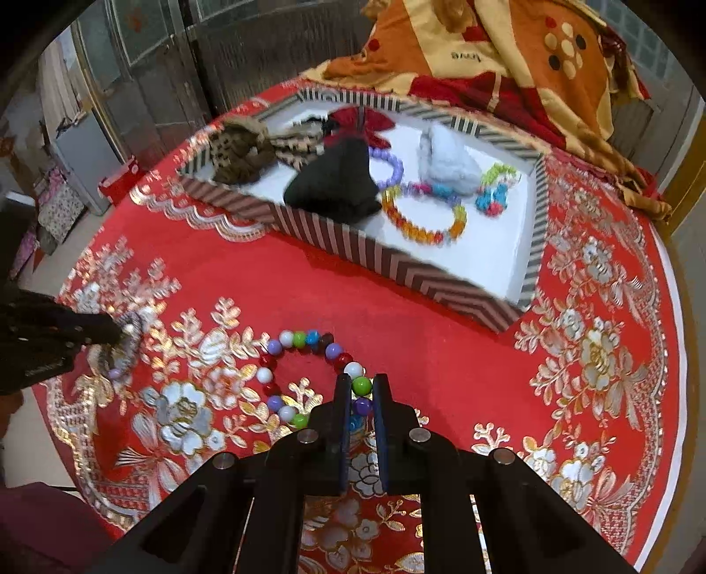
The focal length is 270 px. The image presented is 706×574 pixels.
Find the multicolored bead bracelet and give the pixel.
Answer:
[308, 375]

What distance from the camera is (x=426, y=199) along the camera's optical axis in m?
0.217

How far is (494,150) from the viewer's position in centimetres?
24.7

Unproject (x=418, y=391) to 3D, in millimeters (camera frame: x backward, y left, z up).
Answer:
(-152, -36, -45)

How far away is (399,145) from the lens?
0.853 feet

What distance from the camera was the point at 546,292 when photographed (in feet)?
0.586

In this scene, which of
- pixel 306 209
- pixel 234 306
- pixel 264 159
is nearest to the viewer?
pixel 306 209

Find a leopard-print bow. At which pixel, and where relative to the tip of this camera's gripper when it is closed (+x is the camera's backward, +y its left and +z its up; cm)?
(238, 154), offset (-10.4, 12.5, 20.4)

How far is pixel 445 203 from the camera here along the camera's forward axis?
21.6 centimetres

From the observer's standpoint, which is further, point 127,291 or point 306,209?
point 127,291

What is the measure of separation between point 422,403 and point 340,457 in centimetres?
8.8

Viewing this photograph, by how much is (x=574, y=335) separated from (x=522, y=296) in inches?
2.87

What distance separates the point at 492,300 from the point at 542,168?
192mm

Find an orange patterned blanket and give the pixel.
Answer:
(507, 53)

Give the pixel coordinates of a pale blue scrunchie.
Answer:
(446, 160)

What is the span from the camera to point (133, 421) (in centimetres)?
14.1

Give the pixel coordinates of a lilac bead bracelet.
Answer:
(394, 163)

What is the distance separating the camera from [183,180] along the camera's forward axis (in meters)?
0.210

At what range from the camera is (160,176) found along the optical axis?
0.264 m

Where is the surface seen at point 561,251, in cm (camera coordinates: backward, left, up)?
(-19.8, -19.4, 5.9)

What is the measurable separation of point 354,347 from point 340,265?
61 mm

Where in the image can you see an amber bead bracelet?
[423, 220]

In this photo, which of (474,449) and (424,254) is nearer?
(474,449)
